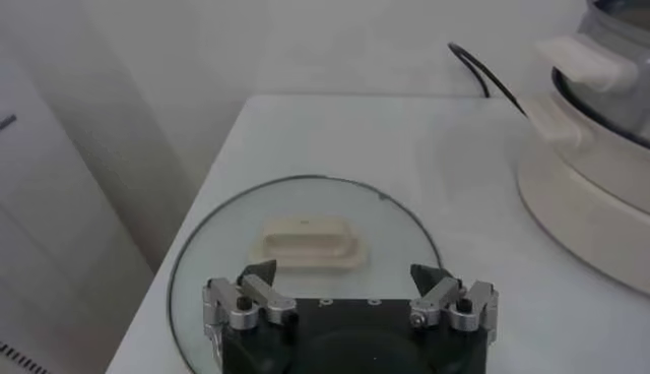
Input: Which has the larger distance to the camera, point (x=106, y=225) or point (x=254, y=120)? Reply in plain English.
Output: I'd go with point (x=106, y=225).
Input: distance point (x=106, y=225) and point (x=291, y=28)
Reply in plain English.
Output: Roughly 52.4cm in a straight line.
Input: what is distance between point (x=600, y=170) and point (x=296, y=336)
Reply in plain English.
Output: Around 32.4cm, point to point.
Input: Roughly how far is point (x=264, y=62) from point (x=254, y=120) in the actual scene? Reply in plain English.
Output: I'd say 11.4cm.
